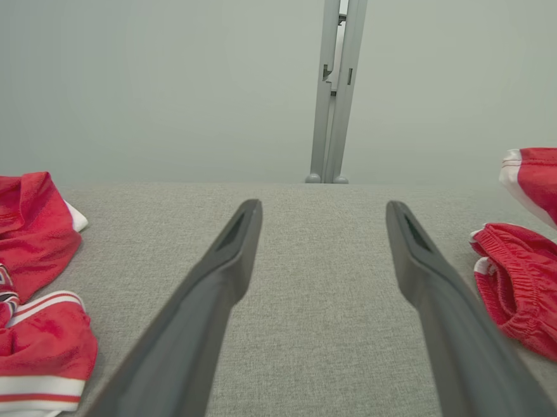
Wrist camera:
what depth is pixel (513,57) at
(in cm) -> 63.6 centimeters
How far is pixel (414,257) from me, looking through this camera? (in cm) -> 7.8 centimeters
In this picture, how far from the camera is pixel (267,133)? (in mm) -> 722 millimeters
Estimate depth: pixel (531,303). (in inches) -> 8.2 inches
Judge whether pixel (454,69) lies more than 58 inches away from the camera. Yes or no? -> no
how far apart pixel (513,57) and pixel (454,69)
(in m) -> 0.147 meters
